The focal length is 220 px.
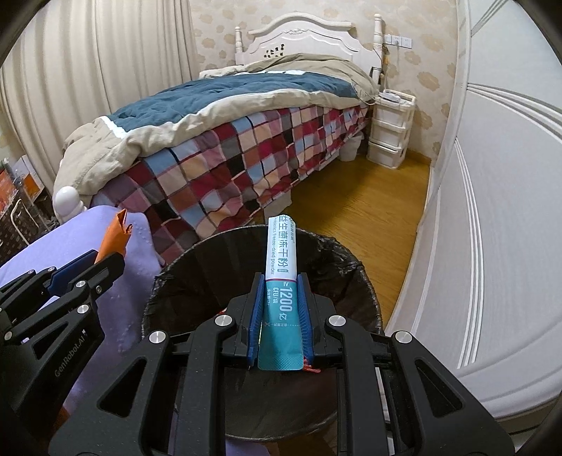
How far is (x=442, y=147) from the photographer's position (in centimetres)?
121.6

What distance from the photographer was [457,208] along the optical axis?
0.429 m

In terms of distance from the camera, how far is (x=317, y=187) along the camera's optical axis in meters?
1.347

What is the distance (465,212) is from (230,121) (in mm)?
658

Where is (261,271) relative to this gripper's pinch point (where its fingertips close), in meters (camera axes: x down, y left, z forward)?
(0.032, 0.031, 0.198)

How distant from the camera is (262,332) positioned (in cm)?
9.4

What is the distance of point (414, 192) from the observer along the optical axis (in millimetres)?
1293

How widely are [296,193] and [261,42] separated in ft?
5.884

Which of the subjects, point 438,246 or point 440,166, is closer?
point 438,246

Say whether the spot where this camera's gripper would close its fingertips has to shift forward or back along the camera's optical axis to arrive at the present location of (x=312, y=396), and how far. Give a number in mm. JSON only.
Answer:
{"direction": "forward", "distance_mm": 52}

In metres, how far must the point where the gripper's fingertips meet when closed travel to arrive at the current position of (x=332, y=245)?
0.161

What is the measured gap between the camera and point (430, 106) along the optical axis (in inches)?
49.07

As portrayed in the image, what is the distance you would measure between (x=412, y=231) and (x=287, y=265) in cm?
117.6

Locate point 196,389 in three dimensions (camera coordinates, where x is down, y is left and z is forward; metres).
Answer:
(0.045, 0.024, 0.044)

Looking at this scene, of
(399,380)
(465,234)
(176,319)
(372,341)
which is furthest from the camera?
(465,234)

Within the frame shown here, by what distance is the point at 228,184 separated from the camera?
24.69 inches

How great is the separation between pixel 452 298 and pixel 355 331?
348 mm

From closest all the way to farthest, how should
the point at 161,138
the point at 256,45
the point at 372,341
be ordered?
1. the point at 372,341
2. the point at 161,138
3. the point at 256,45

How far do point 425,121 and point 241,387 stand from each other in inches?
79.09

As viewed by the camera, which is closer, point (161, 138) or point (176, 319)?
point (176, 319)

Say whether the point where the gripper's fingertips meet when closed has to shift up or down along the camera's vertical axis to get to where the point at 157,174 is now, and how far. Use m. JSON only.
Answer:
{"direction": "up", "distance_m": 0.157}

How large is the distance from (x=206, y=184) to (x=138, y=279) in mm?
370

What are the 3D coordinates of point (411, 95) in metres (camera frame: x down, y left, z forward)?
(-1.076, -1.065, 1.289)

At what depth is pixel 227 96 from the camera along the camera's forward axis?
548 mm

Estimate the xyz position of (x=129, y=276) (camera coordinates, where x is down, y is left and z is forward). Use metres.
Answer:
(0.066, 0.199, 0.227)

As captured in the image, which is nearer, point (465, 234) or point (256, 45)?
point (465, 234)

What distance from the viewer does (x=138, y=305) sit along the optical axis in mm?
227
